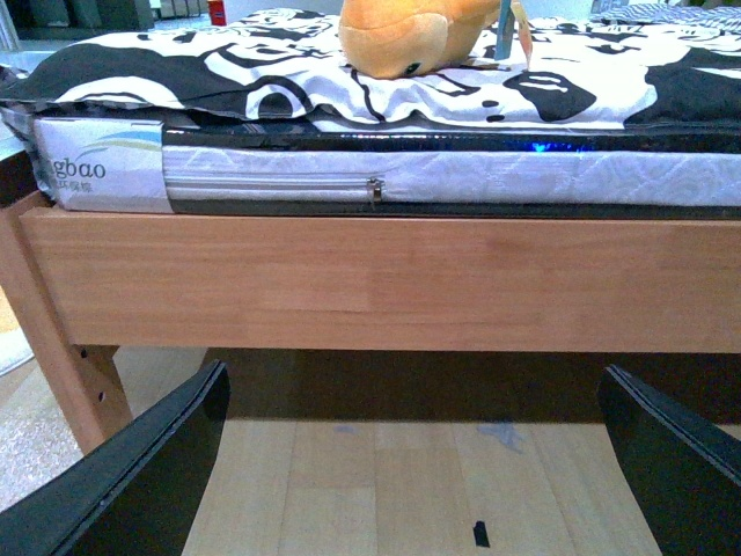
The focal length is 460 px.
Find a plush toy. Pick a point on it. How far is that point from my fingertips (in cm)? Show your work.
Where the fingertips would meet: at (410, 382), depth ~ 10.2 cm
Plush toy: at (391, 39), depth ~ 40.9 cm
Forward = object depth - fingertip depth = 40.9 - 10.2 = 30.7 cm
Right of the fingertips ~ 1.1 cm
Down from the fingertips ~ -23.9 cm
Straight-line distance = sqrt(forward**2 + right**2 + down**2) = sqrt(30.7**2 + 1.1**2 + (-23.9)**2) = 38.9 cm
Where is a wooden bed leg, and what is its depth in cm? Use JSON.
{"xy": [83, 379], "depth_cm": 55.3}
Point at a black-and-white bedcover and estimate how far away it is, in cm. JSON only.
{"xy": [276, 64], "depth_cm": 45.1}
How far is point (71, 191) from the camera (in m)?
0.441
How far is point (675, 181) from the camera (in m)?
0.425
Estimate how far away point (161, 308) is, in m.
0.500
